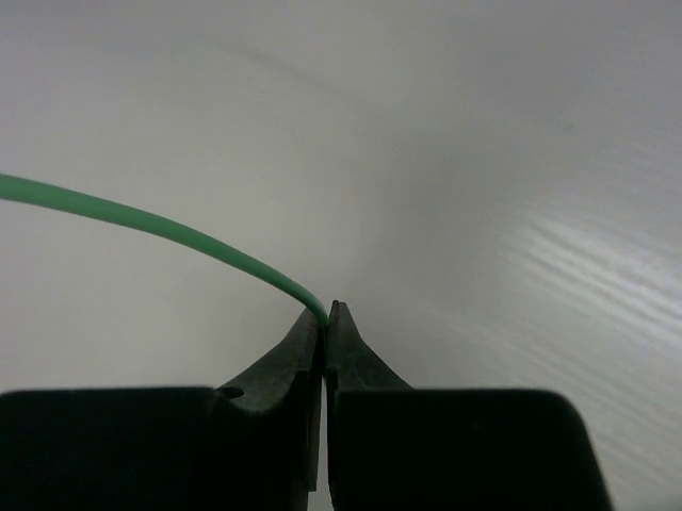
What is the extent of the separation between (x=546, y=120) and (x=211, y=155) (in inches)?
6.02

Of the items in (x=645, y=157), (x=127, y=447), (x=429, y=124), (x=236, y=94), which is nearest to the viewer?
(x=127, y=447)

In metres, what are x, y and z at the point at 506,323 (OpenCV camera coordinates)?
(0.061, 0.024, 0.157)

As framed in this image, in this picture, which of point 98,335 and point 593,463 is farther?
point 98,335

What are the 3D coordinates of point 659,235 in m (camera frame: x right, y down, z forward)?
(0.110, -0.008, 0.145)

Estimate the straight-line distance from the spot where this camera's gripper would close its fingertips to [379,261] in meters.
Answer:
0.038

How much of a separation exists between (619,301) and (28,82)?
343mm

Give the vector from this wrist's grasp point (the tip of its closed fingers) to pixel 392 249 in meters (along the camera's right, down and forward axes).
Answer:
(0.026, -0.023, 0.026)

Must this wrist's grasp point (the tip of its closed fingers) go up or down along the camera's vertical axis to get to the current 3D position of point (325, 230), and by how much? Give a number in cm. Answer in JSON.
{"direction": "up", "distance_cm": 3.2}

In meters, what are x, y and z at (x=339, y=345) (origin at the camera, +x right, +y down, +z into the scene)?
(-0.001, 0.021, 0.101)

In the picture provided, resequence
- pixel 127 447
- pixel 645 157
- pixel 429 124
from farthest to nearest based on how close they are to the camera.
pixel 429 124, pixel 645 157, pixel 127 447

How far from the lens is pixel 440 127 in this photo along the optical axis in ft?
0.578

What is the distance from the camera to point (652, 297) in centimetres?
14.4

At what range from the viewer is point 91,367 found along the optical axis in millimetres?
215

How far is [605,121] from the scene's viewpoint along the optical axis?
156 mm

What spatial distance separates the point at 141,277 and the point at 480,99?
7.11 inches

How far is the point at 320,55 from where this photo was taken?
200 mm

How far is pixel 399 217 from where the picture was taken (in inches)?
6.92

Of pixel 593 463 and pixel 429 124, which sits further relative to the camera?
pixel 429 124

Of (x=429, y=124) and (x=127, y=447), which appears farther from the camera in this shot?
(x=429, y=124)

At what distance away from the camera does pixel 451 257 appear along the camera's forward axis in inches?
6.57

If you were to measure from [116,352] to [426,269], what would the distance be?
0.160 m

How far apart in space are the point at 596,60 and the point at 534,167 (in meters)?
0.048

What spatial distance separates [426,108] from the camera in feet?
0.588

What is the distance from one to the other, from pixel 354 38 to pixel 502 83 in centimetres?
7.2

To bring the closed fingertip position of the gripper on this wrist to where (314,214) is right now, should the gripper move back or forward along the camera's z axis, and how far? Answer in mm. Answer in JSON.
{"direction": "forward", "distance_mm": 39}

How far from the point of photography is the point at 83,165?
238 millimetres
